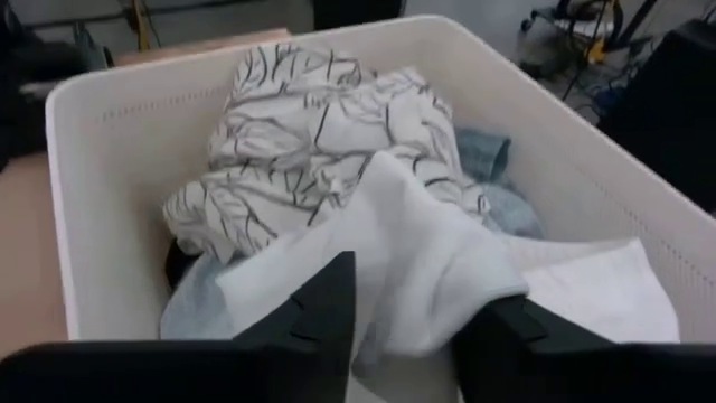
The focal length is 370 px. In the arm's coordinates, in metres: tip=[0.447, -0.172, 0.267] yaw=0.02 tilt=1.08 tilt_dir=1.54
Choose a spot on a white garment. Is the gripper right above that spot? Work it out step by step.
White garment: pixel (414, 269)
Where the gripper would land: (398, 265)
Gap right in the image: about 0.003 m
Gap up in the image: about -0.008 m
Image right, in the arm's axes = (cos(yaw), sin(yaw)) = (cos(0.02), sin(0.02)) = (1.000, 0.020)
Image up, in the arm's axes = (-sin(yaw), cos(yaw)) = (-0.020, 1.000)
Move = gap right * image right + gap up * image up = 0.003 * (1.000, 0.020) + (-0.008) * (-0.020, 1.000) = (0.003, -0.008) m
New position = tip + move = (0.447, -0.172) + (0.003, -0.008) = (0.450, -0.180) m
Distance to move = sqrt(0.003^2 + (-0.008)^2) = 0.009 m
Lined up (within 0.02 m)? 0.009 < 0.02, so yes
